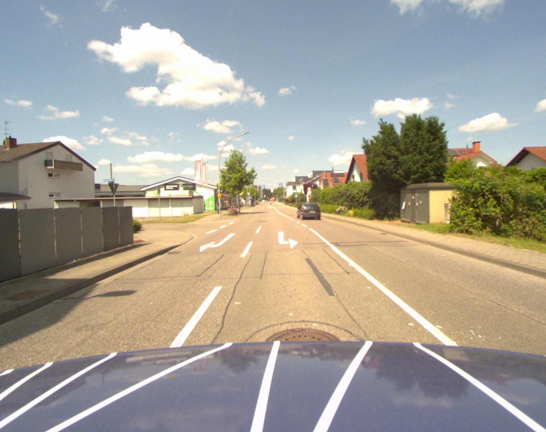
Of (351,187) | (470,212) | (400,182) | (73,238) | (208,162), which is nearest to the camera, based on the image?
(73,238)

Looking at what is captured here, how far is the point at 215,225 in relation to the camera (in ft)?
68.4

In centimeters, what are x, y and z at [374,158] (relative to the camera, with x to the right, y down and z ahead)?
(627, -356, 1650)

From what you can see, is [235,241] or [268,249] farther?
[235,241]

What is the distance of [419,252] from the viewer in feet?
27.6

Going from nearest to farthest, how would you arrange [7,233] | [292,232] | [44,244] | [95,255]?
[7,233] < [44,244] < [95,255] < [292,232]

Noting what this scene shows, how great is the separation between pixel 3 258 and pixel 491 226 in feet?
47.0

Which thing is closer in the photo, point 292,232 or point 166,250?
point 166,250

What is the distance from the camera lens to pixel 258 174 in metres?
36.7

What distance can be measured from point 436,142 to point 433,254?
944 cm

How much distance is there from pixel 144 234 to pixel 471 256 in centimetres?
1526

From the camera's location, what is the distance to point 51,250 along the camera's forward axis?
6692 mm

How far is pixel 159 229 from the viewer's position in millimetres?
18871

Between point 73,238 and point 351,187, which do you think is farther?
point 351,187

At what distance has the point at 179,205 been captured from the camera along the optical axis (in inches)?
1337

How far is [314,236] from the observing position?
12598 millimetres

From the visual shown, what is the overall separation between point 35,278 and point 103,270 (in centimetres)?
130

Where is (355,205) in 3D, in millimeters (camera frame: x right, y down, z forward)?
(7638, -973, 24839)

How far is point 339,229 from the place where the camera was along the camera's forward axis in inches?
617

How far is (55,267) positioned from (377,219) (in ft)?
58.1

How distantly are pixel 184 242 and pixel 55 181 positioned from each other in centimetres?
3692

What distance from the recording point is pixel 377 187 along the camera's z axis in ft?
60.8

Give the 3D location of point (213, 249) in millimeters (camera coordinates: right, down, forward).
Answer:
(-2228, 1239, 10493)
